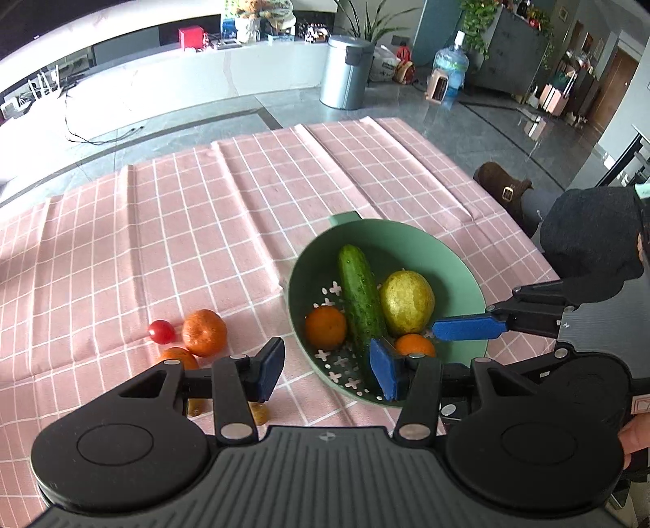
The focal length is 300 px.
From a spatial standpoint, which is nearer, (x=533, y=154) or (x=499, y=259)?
(x=499, y=259)

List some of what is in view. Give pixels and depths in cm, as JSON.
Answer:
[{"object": "green colander bowl", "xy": [406, 240], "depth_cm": 32.5}, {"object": "cucumber", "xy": [360, 293], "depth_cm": 28.6}, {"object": "yellow pear-like fruit", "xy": [406, 303], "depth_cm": 28.9}, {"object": "cherry tomato", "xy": [161, 332], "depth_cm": 26.9}]

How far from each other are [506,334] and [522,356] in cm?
3.9

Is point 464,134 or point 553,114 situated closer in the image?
point 464,134

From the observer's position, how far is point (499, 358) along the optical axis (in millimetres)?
327

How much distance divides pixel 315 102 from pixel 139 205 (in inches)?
55.29

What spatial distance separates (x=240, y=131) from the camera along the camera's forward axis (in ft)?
4.042

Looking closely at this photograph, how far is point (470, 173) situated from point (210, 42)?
1546mm

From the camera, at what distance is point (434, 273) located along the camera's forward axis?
32.6cm

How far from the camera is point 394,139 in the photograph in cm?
56.9

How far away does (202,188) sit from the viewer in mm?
419

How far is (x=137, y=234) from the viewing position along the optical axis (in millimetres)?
353

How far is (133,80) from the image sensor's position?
1034 millimetres

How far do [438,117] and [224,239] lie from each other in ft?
6.015

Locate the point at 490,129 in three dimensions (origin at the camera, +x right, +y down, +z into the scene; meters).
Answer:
(1.192, -1.032, 1.793)

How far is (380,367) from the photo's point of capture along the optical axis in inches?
4.65

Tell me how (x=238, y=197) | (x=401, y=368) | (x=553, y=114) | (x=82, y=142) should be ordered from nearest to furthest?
(x=401, y=368)
(x=238, y=197)
(x=82, y=142)
(x=553, y=114)

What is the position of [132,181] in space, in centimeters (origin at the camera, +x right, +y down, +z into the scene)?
(-31.9, -14.8, 40.8)
